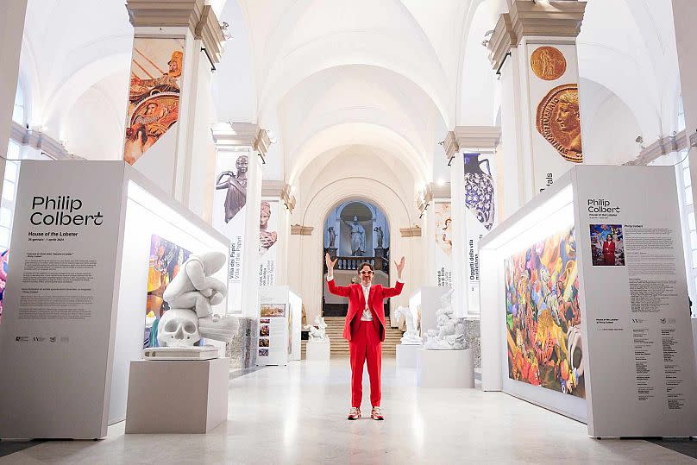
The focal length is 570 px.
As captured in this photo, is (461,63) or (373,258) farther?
(373,258)

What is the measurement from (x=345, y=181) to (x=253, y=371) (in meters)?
17.5

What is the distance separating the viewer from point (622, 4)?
12.7m

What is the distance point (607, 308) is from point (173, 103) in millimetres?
6428

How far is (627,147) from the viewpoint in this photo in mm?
16203

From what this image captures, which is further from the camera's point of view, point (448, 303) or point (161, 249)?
point (448, 303)

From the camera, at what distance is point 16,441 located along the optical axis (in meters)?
4.32

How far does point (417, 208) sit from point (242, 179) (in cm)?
1231

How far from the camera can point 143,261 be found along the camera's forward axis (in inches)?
239

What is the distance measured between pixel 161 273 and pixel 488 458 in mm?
4287

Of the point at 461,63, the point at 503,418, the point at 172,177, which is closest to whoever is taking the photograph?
the point at 503,418

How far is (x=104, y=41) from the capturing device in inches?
539

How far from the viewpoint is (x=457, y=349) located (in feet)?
31.8

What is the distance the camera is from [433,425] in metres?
5.25

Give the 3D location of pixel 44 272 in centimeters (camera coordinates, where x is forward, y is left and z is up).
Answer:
(463, 248, -32)

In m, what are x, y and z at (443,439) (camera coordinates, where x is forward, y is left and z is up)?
(4.52, -0.76, -1.65)

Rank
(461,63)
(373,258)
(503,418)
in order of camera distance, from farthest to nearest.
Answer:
(373,258) → (461,63) → (503,418)

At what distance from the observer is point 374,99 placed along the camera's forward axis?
20078 mm

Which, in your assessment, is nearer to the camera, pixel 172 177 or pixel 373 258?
pixel 172 177

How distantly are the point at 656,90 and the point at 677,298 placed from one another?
1066cm

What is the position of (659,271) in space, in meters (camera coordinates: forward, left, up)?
(4.84, -2.65, -0.33)

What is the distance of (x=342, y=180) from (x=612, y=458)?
25841 millimetres

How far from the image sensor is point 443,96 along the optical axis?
14.6 meters
